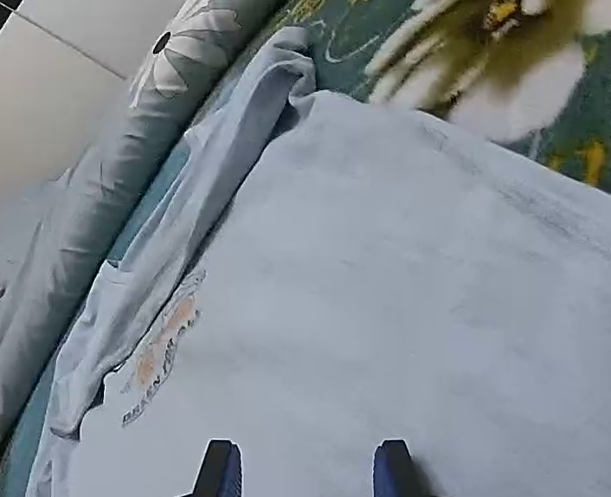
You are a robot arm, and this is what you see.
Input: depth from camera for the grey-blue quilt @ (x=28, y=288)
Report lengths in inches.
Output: Around 27.4 inches.
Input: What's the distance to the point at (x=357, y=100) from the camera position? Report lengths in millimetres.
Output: The depth is 264 millimetres.
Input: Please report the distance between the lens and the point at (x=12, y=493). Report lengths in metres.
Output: 0.511 metres from the camera.
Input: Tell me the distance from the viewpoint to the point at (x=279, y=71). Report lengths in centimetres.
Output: 31.3 centimetres from the camera.
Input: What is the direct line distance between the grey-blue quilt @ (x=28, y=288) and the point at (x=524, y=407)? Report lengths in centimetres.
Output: Looks like 74.2 centimetres.
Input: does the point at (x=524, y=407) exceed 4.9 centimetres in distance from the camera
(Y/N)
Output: Y
